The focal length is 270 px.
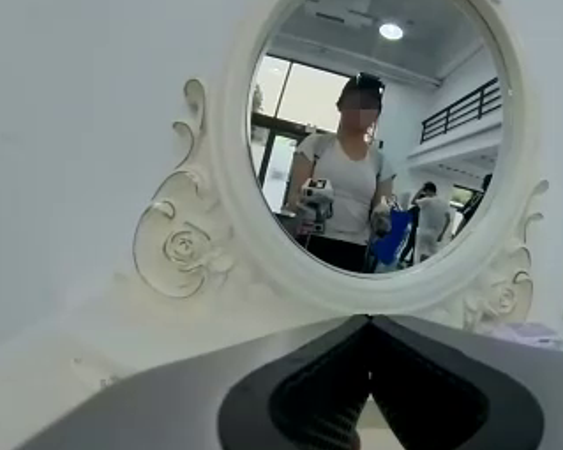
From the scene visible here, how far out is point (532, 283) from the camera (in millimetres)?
335

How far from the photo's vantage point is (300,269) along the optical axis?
37.5 centimetres

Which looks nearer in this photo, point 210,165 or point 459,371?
point 459,371

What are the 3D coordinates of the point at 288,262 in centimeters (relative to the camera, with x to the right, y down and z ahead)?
(0.9, 5.1, 37.3)

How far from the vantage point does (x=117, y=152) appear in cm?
38.5

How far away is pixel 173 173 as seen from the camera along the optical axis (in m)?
0.37

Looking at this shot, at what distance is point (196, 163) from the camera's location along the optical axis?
366mm

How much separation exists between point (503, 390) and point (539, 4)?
770mm

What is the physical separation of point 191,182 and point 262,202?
3.89 inches

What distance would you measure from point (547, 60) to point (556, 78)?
45 mm

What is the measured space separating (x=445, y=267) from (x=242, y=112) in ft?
1.24

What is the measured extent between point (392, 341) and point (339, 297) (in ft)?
0.97

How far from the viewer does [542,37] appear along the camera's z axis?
11.69 inches

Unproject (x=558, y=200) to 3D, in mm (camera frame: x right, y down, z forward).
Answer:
(540, -31, 344)

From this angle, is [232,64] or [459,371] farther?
[232,64]

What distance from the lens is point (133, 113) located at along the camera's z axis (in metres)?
0.38

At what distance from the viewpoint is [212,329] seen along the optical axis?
395mm

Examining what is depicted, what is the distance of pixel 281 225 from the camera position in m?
0.40

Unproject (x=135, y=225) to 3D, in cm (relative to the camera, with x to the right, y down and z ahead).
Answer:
(-21.0, 0.4, 38.6)

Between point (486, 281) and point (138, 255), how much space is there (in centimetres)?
52.7
